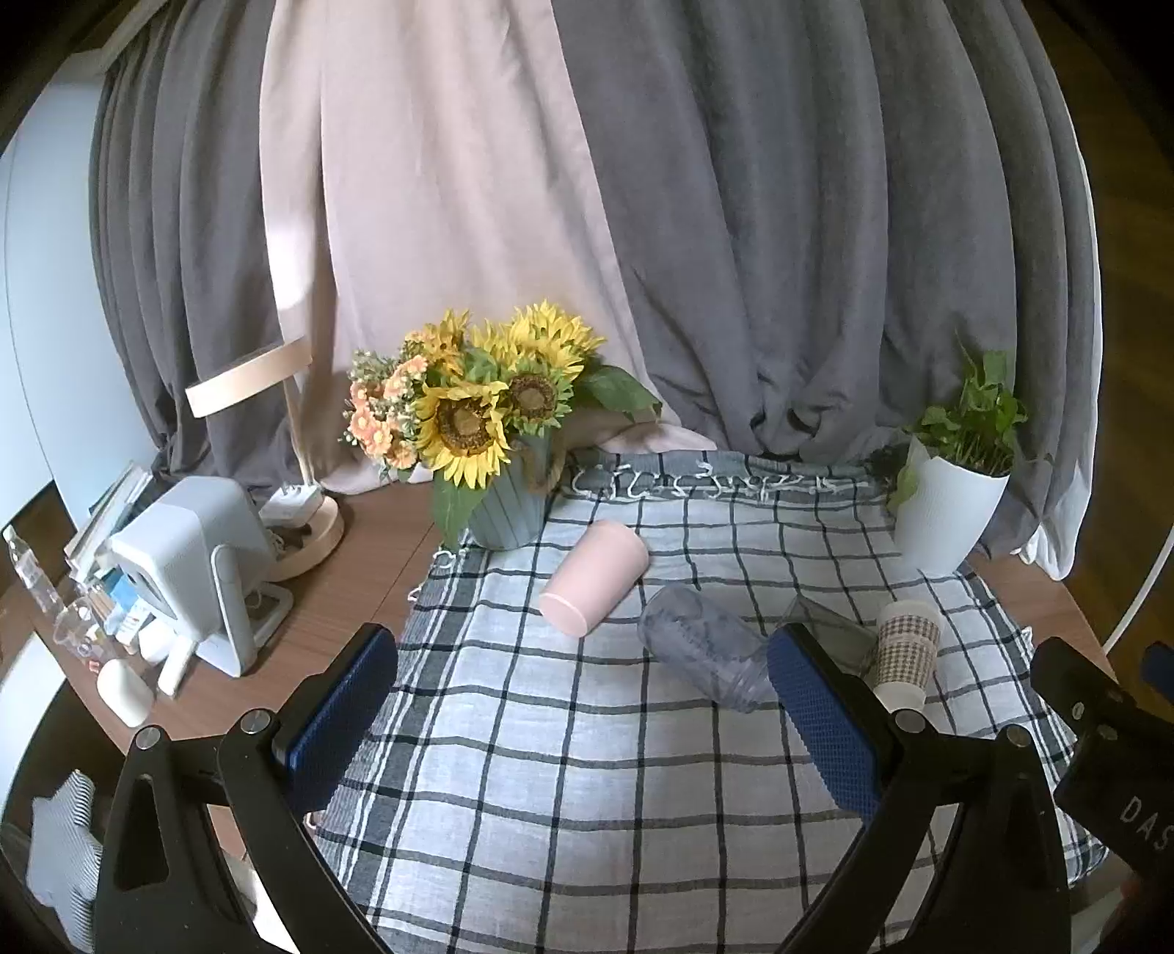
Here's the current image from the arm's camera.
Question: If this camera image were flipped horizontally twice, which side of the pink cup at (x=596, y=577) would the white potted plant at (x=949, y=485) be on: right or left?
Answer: Right

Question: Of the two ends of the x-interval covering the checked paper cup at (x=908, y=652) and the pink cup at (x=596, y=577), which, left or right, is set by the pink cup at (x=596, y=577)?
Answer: Left

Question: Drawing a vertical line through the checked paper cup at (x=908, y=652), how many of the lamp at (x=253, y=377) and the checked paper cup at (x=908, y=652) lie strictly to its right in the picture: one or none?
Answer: None

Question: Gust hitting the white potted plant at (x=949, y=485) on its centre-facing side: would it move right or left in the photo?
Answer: Right

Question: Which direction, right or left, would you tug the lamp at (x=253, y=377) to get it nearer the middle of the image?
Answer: Right

